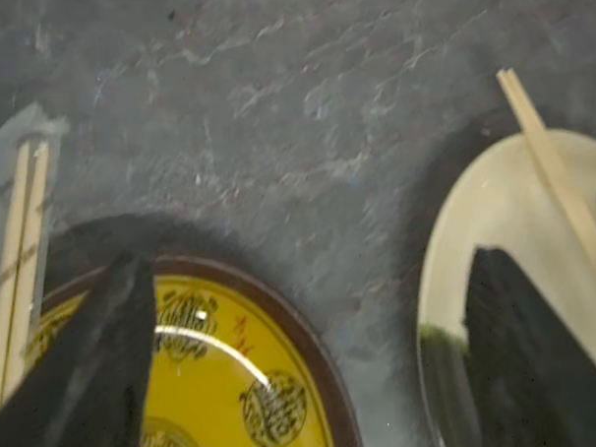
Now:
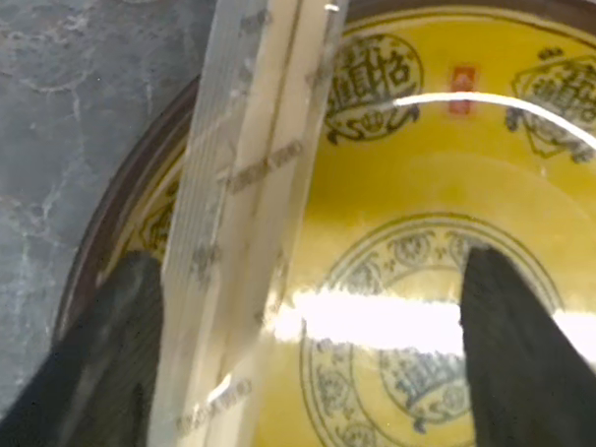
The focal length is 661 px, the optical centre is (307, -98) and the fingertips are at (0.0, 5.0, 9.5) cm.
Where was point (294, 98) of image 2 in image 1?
[14, 369]
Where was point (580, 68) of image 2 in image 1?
[187, 298]
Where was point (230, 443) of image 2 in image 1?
out of view
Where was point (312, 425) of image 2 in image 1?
out of view
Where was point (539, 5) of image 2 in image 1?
[160, 269]
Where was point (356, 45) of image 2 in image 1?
[52, 325]
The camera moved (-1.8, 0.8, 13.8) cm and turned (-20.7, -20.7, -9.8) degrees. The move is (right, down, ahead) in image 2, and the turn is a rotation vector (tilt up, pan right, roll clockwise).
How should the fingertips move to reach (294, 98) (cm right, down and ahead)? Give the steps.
In image 1: (14, 369)
Lens distortion: small, but non-square pixels can throw off triangulation
Depth ≈ 11.2 cm
Right of the camera ≈ -0.2 cm
Down from the camera ≈ 3.1 cm
Offset = (right, down, depth) - fingertips = (-0.2, 3.1, 11.2) - (0.0, 5.0, 9.5) = (-0.2, -1.9, 1.7) cm
Between the fingers? no
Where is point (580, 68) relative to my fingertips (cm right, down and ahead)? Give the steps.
In image 1: (187, 298)
Lens distortion: small
Without the rotation = (187, 298) rotated by (20.7, 20.7, 9.8) degrees = (391, 15)
Parallax in x = 391 - 580 = -189 px
Pixels from centre = 391 - 307 = 84 px
Depth = (focal length × move right - pixels from centre × move ahead) / parallax = (661 × (-1.8) - 84 × 13.8) / (-189) = (-1189.8 - 1159.2) / (-189) = -2349 / (-189) = 12.4 cm
Right of the camera ≈ 5.1 cm
Down from the camera ≈ 2.9 cm
Offset = (right, down, depth) - fingertips = (5.1, 2.9, 12.4) - (0.0, 5.0, 9.5) = (5.1, -2.1, 2.9) cm
Between the fingers? no
